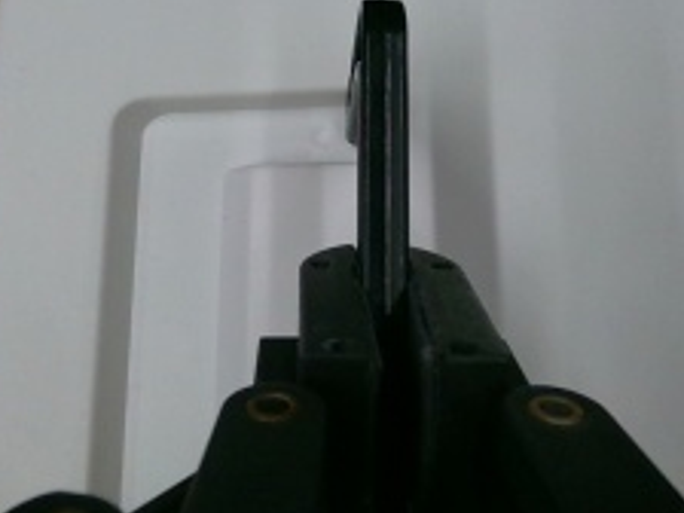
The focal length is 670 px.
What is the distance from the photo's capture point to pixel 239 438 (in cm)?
6.6

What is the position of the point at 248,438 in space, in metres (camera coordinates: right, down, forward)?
(-0.009, 0.018, 0.066)

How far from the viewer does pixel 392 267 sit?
9.8cm

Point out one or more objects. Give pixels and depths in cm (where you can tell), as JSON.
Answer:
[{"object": "lid", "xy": [606, 190]}, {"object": "handle", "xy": [383, 145], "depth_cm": 10.0}]

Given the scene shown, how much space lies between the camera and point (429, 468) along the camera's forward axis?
0.257ft

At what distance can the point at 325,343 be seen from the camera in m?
0.080

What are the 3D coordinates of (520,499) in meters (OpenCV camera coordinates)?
(0.017, 0.023, 0.064)

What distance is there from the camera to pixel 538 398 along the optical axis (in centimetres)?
7.4

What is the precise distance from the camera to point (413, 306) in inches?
3.62

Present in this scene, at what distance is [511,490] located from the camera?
67 millimetres

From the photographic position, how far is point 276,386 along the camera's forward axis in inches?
2.95
